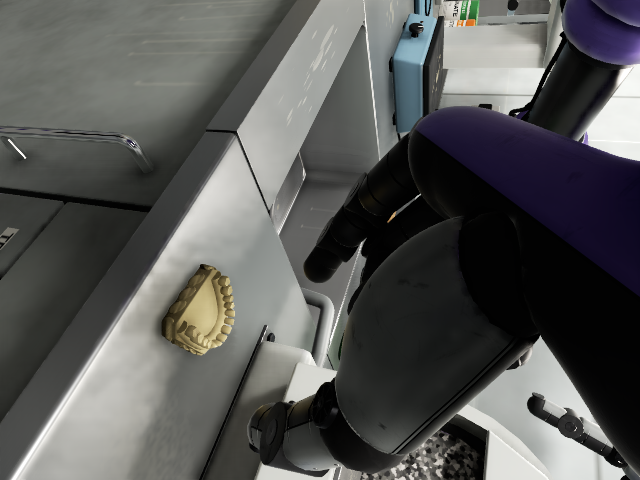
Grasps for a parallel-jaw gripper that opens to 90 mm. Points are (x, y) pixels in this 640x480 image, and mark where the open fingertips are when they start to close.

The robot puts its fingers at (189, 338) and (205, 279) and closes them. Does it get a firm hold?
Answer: No

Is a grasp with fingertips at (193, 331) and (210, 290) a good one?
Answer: No

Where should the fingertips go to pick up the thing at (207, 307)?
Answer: [[183, 362], [211, 257]]

